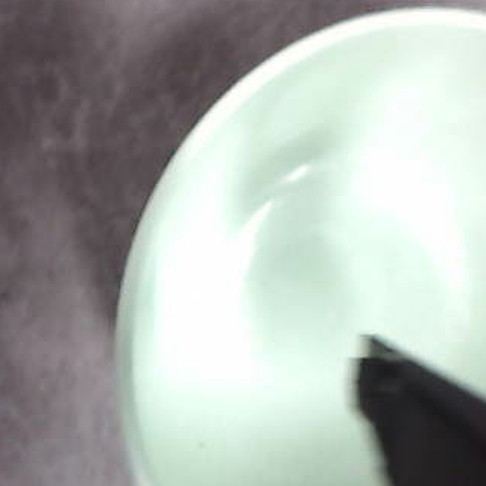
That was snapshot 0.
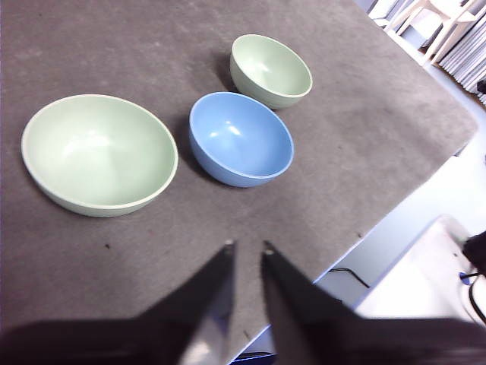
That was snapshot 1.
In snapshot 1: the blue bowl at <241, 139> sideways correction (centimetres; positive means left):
+1.0
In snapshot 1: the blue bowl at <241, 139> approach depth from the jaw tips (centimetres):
35.5
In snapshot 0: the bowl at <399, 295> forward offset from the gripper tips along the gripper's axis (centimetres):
5.7
